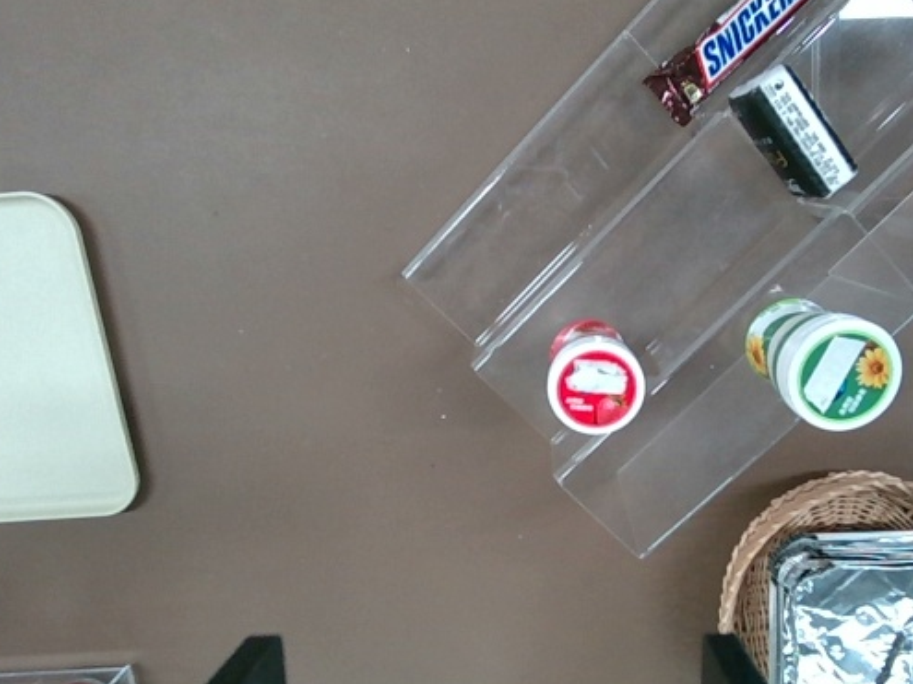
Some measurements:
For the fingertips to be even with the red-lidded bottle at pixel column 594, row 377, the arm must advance 9.9 inches.
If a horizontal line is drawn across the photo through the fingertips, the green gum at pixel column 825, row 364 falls above it.
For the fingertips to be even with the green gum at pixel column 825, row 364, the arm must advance 7.3 inches.
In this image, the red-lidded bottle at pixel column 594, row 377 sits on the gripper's right.
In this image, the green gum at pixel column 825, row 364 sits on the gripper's right.
